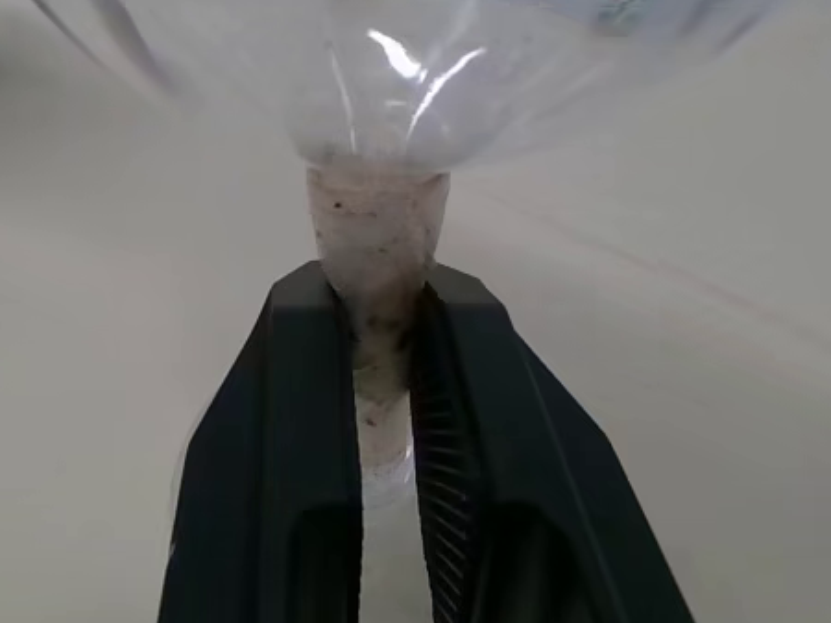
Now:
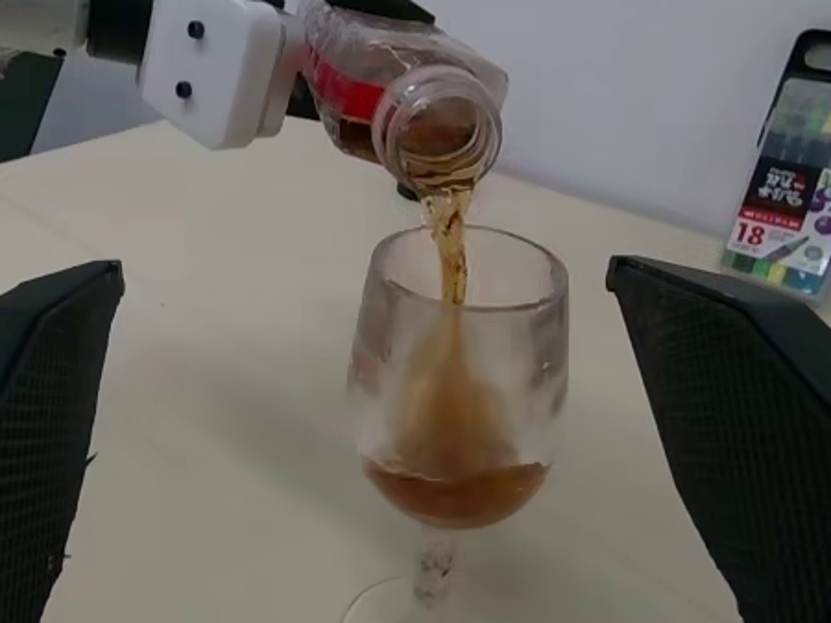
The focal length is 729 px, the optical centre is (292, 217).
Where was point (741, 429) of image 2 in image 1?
on the gripper
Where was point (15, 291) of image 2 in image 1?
on the gripper
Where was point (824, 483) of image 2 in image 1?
on the gripper
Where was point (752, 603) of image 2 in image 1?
on the gripper
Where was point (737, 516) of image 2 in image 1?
on the gripper
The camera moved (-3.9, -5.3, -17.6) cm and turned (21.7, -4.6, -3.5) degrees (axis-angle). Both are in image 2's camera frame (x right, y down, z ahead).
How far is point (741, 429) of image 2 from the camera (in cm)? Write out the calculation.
In image 1: it moves with the camera, so can't triangulate
Depth ~ 7.4 cm
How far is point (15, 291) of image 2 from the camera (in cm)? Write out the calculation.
In image 1: it moves with the camera, so can't triangulate
Depth ~ 8.3 cm
